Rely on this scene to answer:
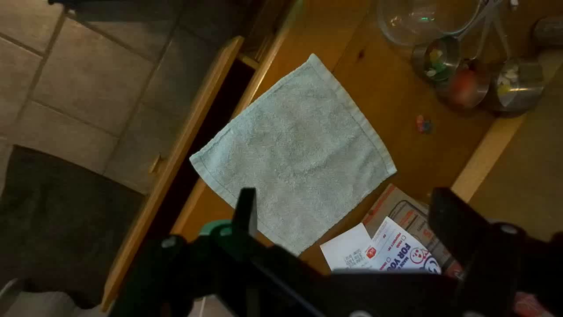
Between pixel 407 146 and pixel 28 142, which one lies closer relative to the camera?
pixel 407 146

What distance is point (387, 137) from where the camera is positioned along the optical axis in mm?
504

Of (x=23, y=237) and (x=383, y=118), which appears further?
(x=23, y=237)

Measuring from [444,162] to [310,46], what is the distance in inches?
12.22

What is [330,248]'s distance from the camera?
0.53 metres

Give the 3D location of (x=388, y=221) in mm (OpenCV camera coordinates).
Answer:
(153, 90, 474)

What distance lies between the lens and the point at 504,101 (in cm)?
51.0

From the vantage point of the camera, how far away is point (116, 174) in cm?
128.3

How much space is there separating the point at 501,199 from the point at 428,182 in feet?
0.35

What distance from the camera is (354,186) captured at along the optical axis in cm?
51.1

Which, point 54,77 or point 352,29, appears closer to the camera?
point 352,29

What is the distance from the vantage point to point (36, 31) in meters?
1.09

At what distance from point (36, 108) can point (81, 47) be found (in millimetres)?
272

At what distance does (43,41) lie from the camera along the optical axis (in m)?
1.10

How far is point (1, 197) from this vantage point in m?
1.20

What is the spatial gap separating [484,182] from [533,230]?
0.319 ft

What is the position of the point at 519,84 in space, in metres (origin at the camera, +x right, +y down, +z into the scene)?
(0.367, -0.118, 0.503)

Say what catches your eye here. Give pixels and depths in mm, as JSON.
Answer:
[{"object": "candy", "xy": [423, 124], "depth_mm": 515}, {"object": "brown wooden table", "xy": [382, 83], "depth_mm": 475}, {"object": "white cloth", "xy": [299, 145], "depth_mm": 461}]
